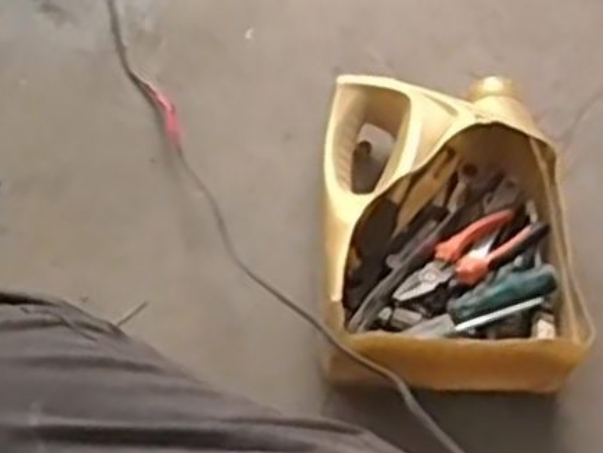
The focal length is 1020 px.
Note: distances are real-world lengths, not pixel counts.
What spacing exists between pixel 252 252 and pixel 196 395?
19.20 inches

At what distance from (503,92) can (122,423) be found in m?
0.660

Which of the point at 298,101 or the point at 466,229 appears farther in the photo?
the point at 298,101

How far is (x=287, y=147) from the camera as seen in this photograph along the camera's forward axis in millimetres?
1000

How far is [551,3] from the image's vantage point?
3.708 ft

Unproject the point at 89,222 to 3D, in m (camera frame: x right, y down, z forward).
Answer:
(-0.194, -0.004, 0.914)

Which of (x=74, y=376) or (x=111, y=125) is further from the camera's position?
(x=111, y=125)

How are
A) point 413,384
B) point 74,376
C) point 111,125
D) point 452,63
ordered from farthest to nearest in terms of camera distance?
point 452,63
point 111,125
point 413,384
point 74,376

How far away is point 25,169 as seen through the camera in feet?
3.071

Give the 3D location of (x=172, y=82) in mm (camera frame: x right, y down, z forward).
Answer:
(-129, -145, 1013)

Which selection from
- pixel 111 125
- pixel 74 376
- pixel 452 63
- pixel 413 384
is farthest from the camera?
pixel 452 63

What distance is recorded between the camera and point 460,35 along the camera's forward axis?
109.8 centimetres

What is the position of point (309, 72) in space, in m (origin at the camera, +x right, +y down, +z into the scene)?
(0.008, -0.159, 1.057)

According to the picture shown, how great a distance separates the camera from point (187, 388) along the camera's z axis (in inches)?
16.92

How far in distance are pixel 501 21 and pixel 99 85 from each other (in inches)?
17.02

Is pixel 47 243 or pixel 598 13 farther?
pixel 598 13

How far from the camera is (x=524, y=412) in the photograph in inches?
34.11

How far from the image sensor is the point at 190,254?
0.920m

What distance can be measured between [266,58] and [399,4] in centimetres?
16.6

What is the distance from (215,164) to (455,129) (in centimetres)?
22.4

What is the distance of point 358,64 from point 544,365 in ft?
1.269

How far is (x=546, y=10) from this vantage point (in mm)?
1122

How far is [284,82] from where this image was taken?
1049 mm
